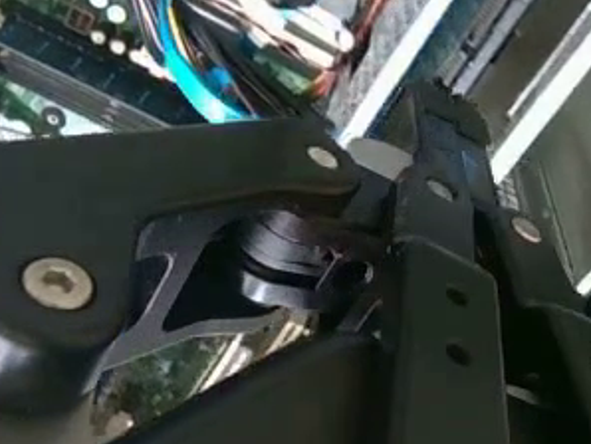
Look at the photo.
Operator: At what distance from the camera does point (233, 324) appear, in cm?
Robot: 11.0
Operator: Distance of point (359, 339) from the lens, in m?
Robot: 0.088
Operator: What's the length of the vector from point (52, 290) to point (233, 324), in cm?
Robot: 4.0
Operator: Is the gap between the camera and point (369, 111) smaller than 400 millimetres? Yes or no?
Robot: yes
